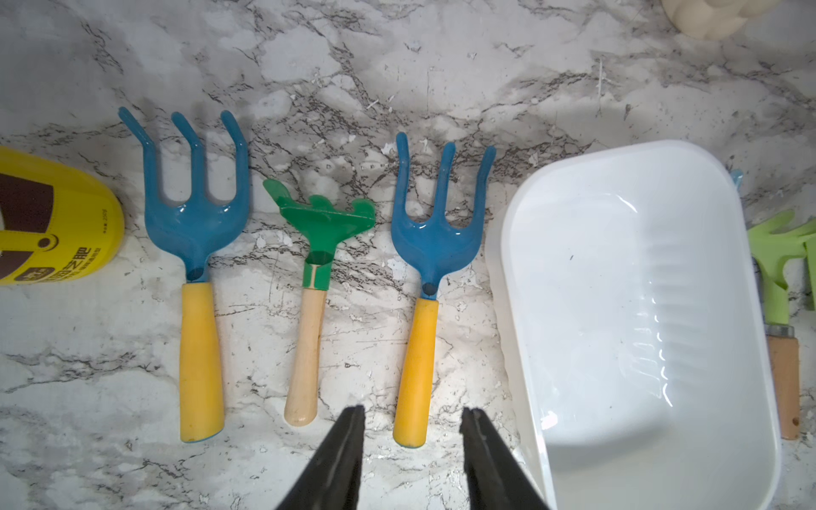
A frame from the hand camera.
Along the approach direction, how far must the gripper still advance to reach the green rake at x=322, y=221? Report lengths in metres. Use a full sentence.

The remaining forward travel before the fingers are even with the green rake at x=322, y=221 is 0.141 m.

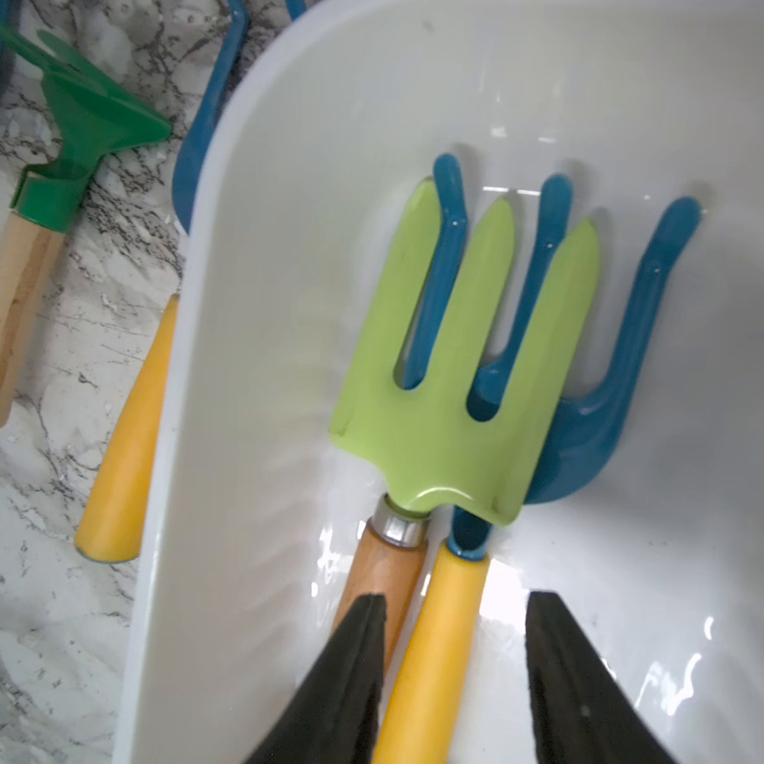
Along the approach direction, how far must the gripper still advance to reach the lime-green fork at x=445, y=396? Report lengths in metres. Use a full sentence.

The remaining forward travel before the fingers are even with the lime-green fork at x=445, y=396 is 0.056 m.

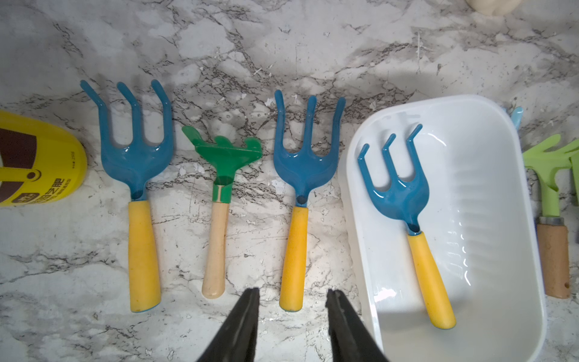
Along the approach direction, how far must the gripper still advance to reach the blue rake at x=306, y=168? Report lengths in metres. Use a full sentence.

The remaining forward travel before the fingers are even with the blue rake is 0.145 m.

